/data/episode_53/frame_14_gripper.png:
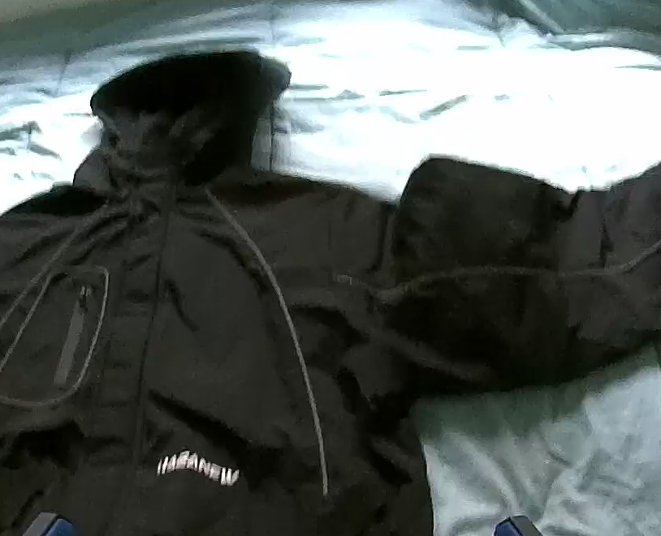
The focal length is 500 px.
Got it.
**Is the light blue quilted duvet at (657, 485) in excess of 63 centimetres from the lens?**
No

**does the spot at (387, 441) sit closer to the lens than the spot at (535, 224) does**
Yes

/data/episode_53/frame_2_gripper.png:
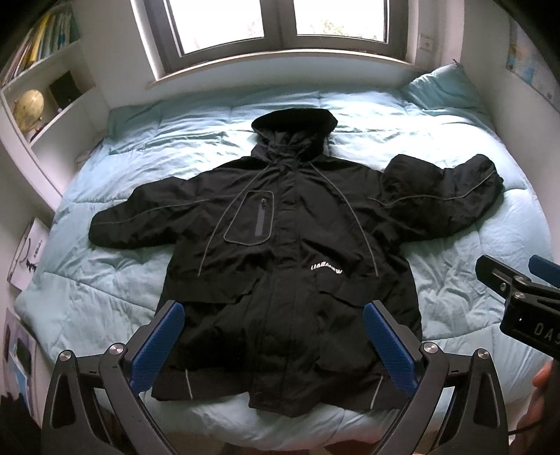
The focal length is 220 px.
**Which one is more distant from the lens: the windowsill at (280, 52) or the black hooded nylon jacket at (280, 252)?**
The windowsill

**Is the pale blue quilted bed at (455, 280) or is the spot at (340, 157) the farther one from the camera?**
The spot at (340, 157)

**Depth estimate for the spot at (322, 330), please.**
29.4 centimetres

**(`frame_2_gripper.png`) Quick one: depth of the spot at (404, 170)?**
44.1 centimetres

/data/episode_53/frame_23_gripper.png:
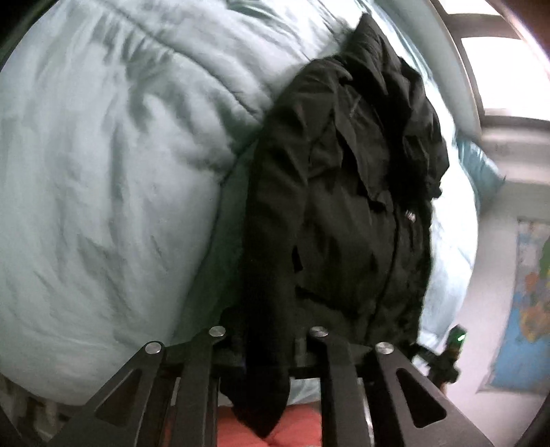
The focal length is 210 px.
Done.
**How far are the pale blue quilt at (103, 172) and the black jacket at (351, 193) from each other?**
20.0 centimetres

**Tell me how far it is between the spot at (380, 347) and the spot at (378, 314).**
21.2 centimetres

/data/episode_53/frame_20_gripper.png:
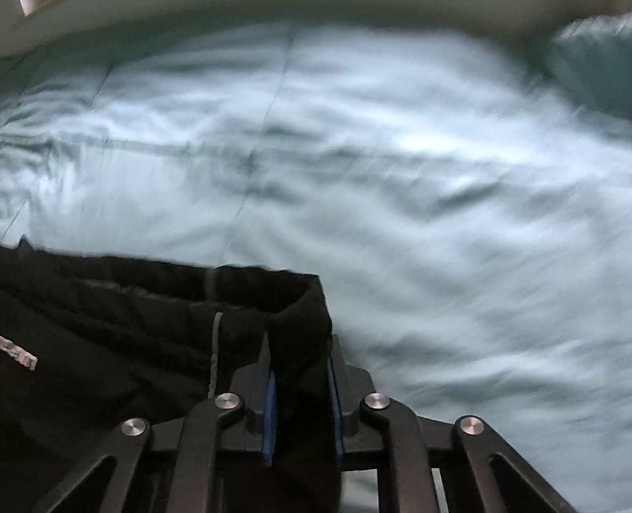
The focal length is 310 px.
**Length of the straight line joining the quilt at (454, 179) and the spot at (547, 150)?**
14.5 centimetres

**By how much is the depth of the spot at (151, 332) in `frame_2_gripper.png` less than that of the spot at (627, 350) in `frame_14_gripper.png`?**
31.5 centimetres

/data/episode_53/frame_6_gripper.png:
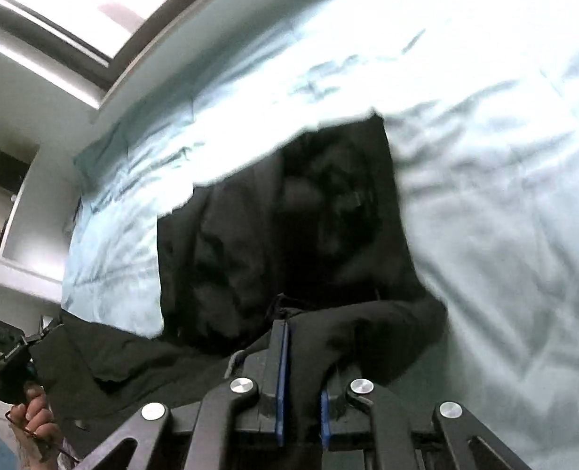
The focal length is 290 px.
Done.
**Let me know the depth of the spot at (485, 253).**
26.4 centimetres

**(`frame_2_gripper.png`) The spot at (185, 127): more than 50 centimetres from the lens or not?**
Yes

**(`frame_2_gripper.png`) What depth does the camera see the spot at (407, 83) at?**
67.0 centimetres

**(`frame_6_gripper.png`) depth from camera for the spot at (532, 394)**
17.5 centimetres

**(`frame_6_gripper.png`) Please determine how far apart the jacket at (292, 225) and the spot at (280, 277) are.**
6.6 centimetres

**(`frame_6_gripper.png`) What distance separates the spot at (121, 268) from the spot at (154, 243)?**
17.1 centimetres

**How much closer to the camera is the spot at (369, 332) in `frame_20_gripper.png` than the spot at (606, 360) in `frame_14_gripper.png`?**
18.0 centimetres

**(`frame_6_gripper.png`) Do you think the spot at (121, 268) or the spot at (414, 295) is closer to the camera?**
The spot at (414, 295)

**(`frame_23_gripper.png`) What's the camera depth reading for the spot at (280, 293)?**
9.3 centimetres

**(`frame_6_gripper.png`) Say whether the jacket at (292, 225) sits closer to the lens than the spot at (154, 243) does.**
Yes

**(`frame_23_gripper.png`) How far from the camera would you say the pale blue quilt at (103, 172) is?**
8.5 centimetres

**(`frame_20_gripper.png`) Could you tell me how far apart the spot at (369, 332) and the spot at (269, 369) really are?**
13.8 centimetres

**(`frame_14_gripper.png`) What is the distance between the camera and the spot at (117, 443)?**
36.5 centimetres

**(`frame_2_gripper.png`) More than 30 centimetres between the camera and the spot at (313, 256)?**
Yes

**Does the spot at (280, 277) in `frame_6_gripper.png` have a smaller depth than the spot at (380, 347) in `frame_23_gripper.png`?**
No

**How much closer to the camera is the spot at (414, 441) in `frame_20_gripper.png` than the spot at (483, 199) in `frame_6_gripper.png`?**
22.2 centimetres

